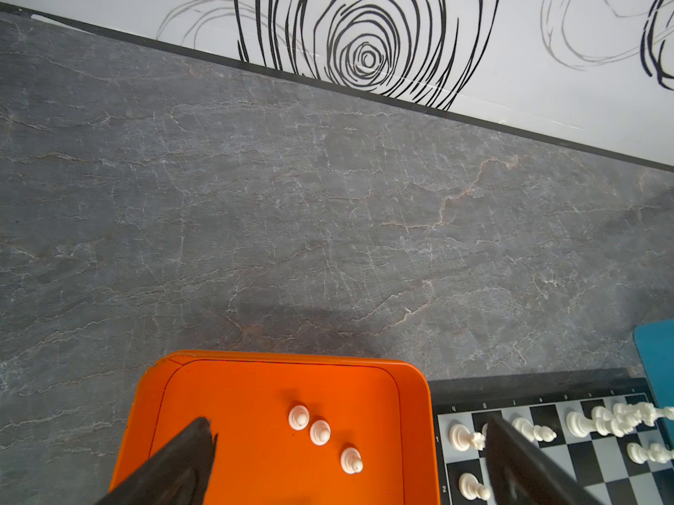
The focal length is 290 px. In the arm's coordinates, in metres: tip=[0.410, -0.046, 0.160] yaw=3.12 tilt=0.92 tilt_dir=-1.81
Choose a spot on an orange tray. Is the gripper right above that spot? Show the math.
Orange tray: at (261, 486)
Spot straight below the gripper: (298, 417)
Offset right in the picture: about -0.022 m
Offset up in the picture: about -0.040 m
Picture right, in the arm's axes = (cos(yaw), sin(yaw)) = (cos(3.12), sin(3.12)) = (-1.000, 0.022)
Picture up, in the arm's axes = (-sin(yaw), cos(yaw)) = (-0.022, -1.000)
Move = offset right * picture right + offset up * picture up = -0.022 * (-1.000, 0.022) + (-0.040) * (-0.022, -1.000) = (0.023, 0.040) m
New position = tip + move = (0.410, -0.046) + (0.023, 0.040) = (0.433, -0.006) m
Distance to move = sqrt(0.023^2 + 0.040^2) = 0.046 m
Lined up (within 0.02 m)? 0.046 >= 0.02, so no
